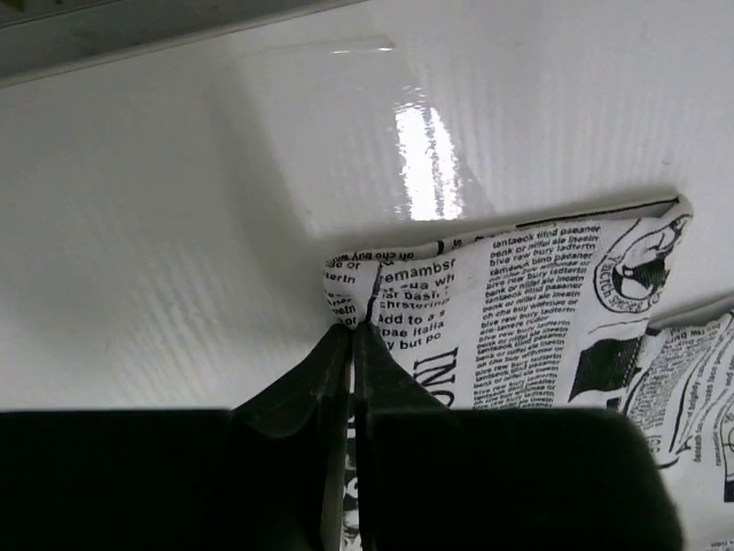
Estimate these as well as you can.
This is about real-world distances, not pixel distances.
Euclidean the spot at pixel 107,92–the spot at pixel 356,253: 7.3 cm
proximity winner the spot at pixel 356,253 vs the spot at pixel 401,43: The spot at pixel 401,43
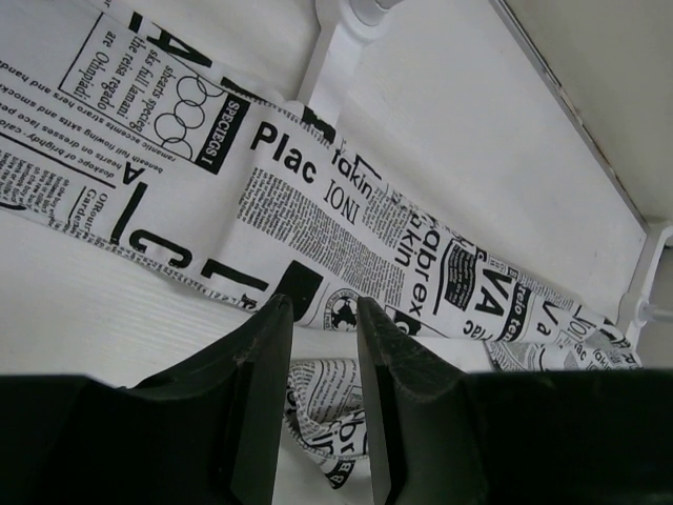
Euclidean the spot at pixel 92,47–the spot at pixel 583,89: 56.4 cm
proximity winner the spot at pixel 583,89 vs the spot at pixel 282,237: The spot at pixel 282,237
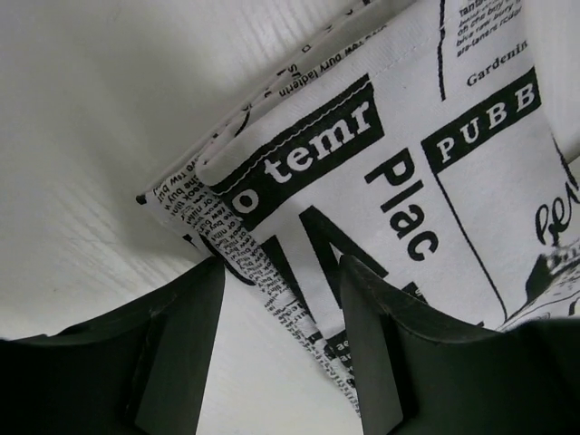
Euclidean the spot at pixel 269,197–the spot at pixel 46,285: 8.9 cm
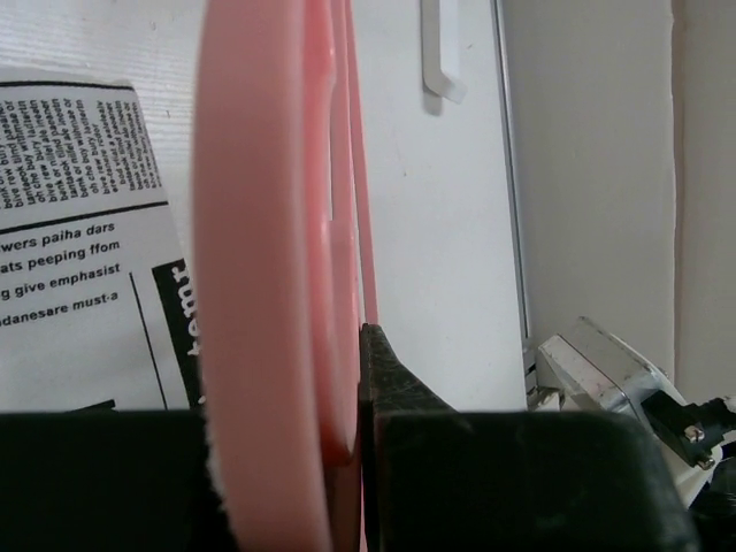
Euclidean the spot at pixel 14,324–the spot at pixel 91,269: 3.4 cm
